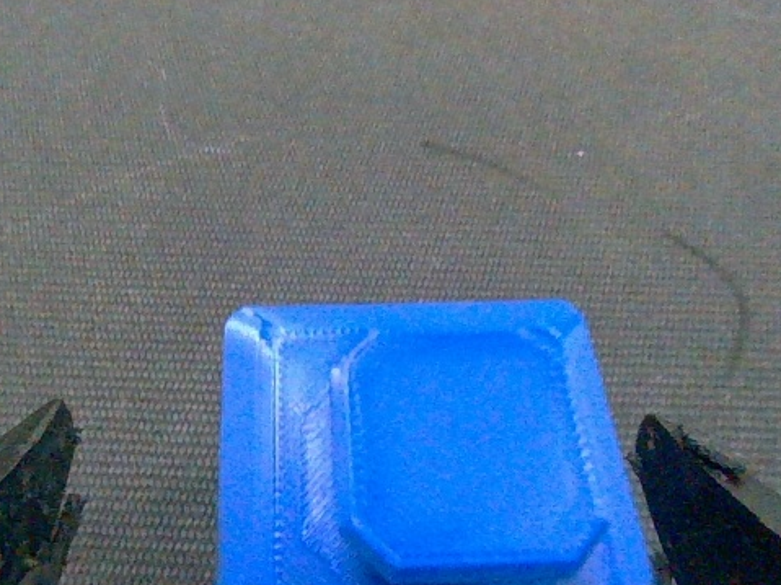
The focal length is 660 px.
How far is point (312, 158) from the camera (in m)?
0.187
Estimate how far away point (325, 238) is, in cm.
16.8
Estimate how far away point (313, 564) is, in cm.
6.2
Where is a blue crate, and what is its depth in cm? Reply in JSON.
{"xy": [426, 499], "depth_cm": 6.0}
